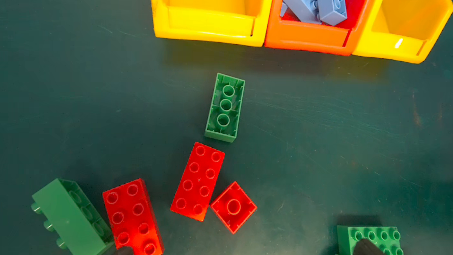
from the fingertips, is the upturned green brick at pixel (225, 107) under 38 cm away
Reply YES or NO.
Answer:
YES.
Exercise: find the lateral displacement from the fingertips to the small red square at pixel (232, 207).
Answer:
Left: 0.5 cm.
please estimate depth for the small red square at pixel (232, 207)
Answer:
20.5 cm.
